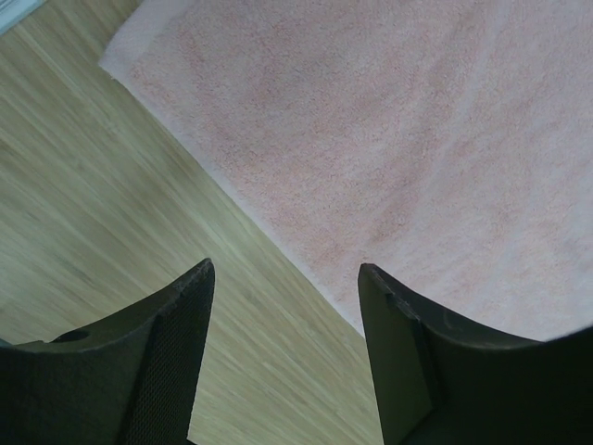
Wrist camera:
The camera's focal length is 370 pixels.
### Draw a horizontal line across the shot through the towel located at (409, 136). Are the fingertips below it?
Yes

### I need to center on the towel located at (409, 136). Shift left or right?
Right

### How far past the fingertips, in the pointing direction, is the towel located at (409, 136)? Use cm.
Approximately 11.1cm

